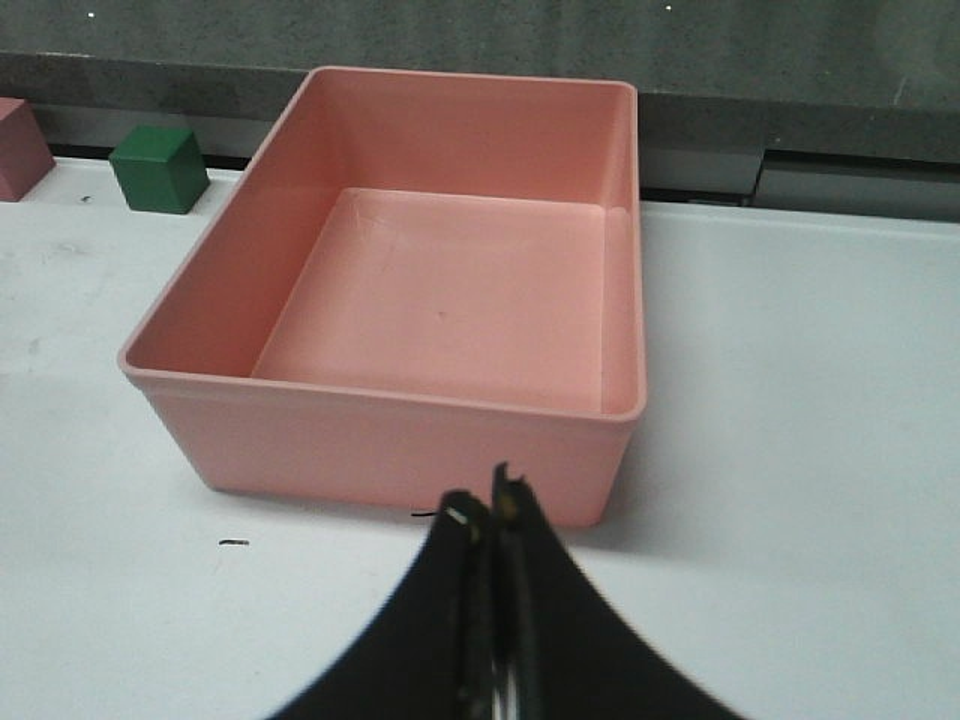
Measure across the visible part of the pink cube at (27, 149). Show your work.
Real size ≈ 7.0 cm
Endpoints: (27, 104), (27, 191)
Apparent size = 191 - 104 = 87 px
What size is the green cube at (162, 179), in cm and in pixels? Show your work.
Real size ≈ 7.0 cm
Endpoints: (145, 127), (173, 212)
Apparent size = √((173 - 145)² + (212 - 127)²) = 89 px
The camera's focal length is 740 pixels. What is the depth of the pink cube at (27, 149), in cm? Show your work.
Distance = focal length · real size / apparent size = 740 · 7.0 / 87 = 59.5 cm
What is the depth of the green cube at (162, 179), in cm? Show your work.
Distance = focal length · real size / apparent size = 740 · 7.0 / 89 = 58.2 cm
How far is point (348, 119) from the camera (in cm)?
57.0
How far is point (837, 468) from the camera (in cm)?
41.6
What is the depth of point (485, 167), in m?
0.583
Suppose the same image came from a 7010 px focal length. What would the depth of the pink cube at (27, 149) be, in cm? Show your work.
Distance = focal length · real size / apparent size = 7010 · 7.0 / 87 = 564.0 cm
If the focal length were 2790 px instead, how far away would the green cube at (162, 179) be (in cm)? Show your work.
Distance = focal length · real size / apparent size = 2790 · 7.0 / 89 = 219.4 cm
